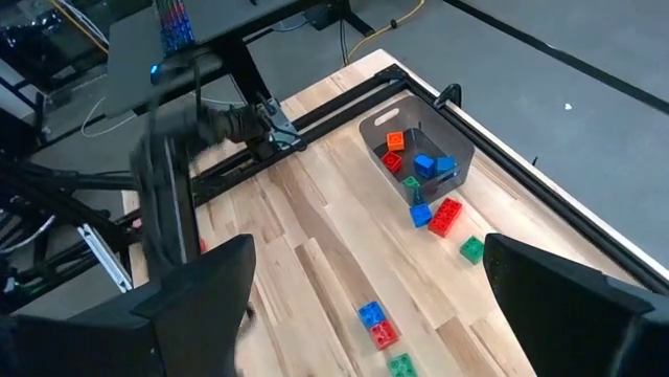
* **Up/down (gripper camera) from the gripper's centerline to the blue block at (370, 312):** down
